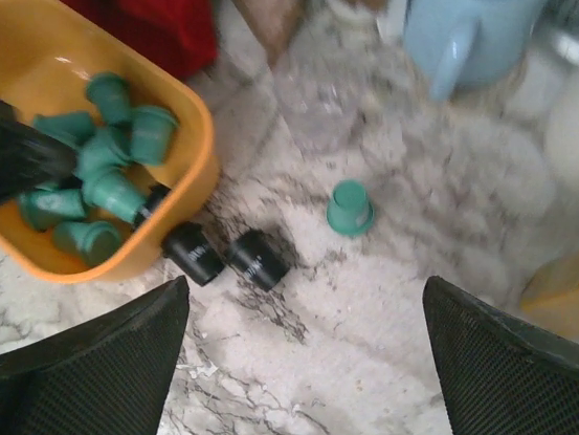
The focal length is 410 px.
Prompt: To tow the blue mug closer to the centre of the photo, which side of it should the rope be tied to, left or right?
Response: Left.

Prompt: Would telling the robot to swing its gripper rightward in the camera frame send it toward it or away from it, with respect to the blue mug?
Response: Toward it.

